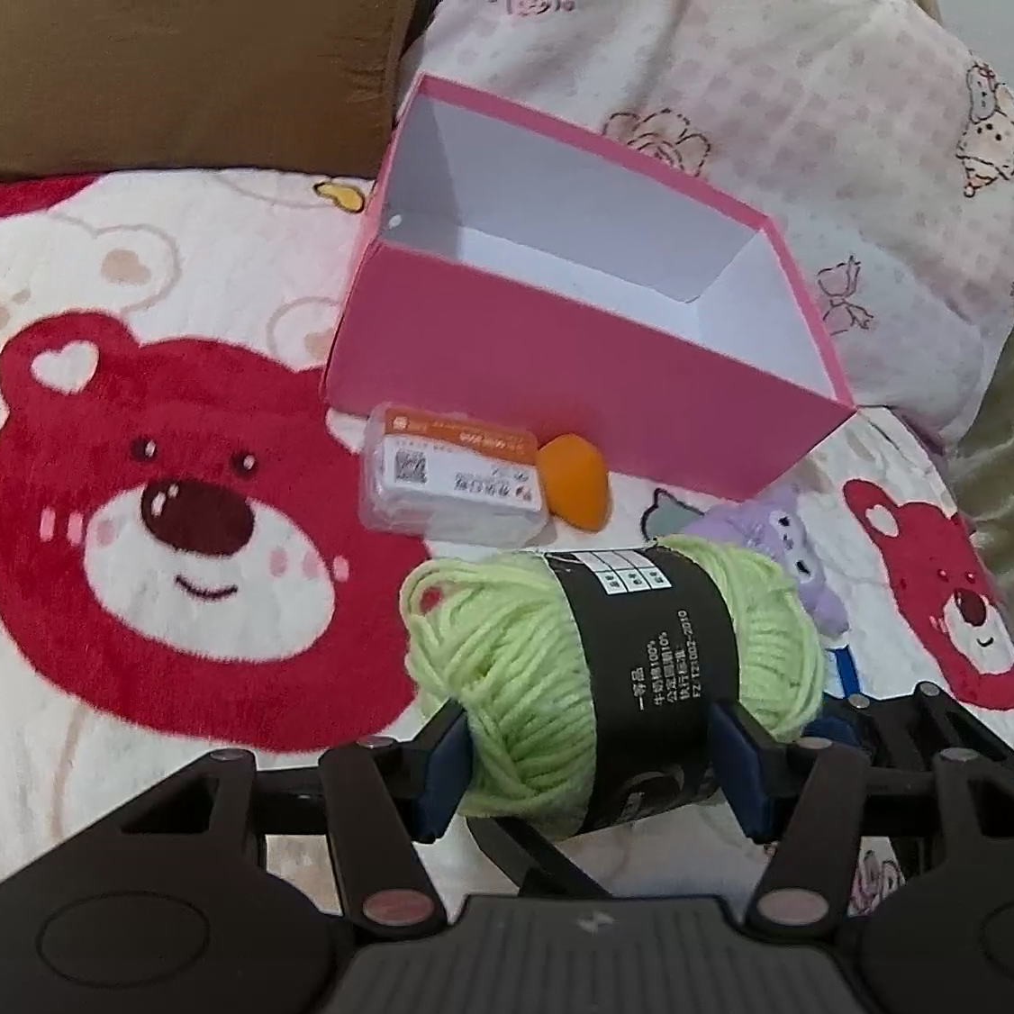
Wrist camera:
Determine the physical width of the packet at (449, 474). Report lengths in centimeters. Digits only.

6.0

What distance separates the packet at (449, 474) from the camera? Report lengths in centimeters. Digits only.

30.4

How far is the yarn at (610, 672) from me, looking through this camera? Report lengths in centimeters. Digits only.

14.1

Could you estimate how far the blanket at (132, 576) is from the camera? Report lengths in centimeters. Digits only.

22.6

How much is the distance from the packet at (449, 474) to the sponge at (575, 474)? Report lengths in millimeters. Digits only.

69

